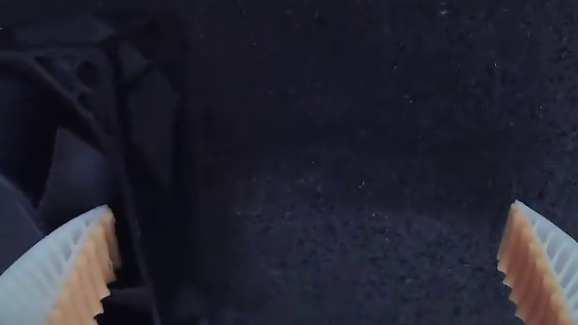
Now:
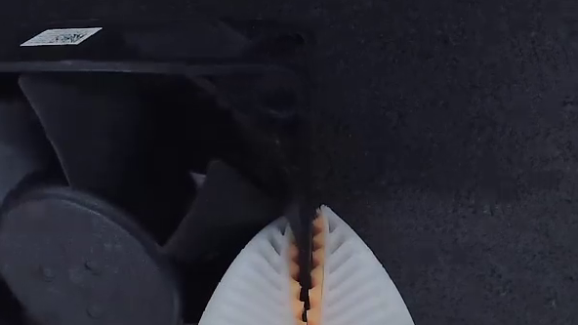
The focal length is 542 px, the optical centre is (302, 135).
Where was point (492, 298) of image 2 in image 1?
[395, 286]
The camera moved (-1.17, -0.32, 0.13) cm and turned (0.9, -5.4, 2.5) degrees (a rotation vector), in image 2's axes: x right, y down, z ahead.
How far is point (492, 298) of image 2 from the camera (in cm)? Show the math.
Match in image 1: (395, 286)
Lens distortion: too large to triangulate
Depth by eye ≈ 12.5 cm
